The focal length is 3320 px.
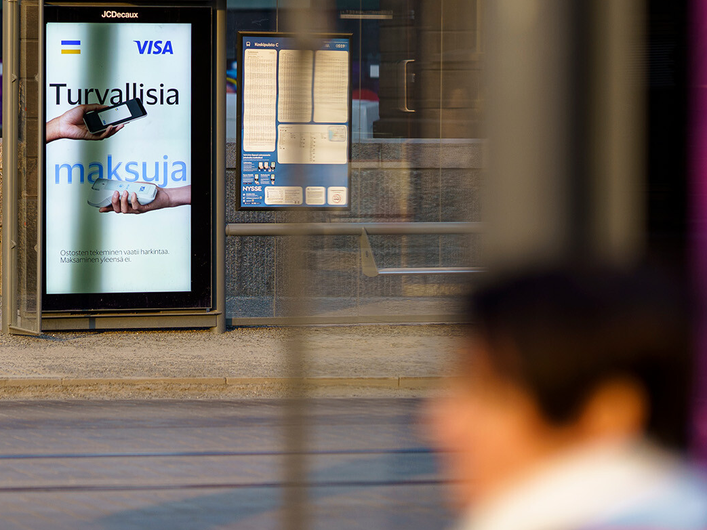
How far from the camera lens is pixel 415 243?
580cm

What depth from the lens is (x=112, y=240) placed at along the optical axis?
21886 mm

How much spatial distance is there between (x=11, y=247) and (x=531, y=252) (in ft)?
59.7

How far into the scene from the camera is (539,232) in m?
3.94

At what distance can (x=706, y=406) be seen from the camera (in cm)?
466

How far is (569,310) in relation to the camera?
2453mm

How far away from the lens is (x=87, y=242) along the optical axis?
71.6 ft

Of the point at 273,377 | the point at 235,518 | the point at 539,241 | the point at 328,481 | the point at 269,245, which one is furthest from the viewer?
the point at 269,245

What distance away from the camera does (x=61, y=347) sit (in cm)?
2115

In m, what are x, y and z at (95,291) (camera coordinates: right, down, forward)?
(-1.71, 0.17, 22.03)

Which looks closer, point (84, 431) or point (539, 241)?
point (539, 241)

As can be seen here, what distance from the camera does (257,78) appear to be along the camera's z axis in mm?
21787

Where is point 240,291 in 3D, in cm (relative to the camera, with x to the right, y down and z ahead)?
(-82, 19, 2418)

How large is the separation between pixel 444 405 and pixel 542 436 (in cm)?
26

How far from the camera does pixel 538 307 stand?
247 centimetres

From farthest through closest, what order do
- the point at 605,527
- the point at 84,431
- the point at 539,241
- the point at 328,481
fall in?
the point at 84,431, the point at 328,481, the point at 539,241, the point at 605,527

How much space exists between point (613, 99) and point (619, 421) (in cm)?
164

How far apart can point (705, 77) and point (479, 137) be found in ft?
1.31

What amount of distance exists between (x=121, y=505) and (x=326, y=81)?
775 centimetres

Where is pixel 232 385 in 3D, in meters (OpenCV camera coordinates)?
(-0.68, 0.68, 18.66)

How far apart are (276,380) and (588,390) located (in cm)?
1633

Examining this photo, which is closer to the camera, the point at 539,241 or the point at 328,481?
the point at 539,241

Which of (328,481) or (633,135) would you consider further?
(328,481)
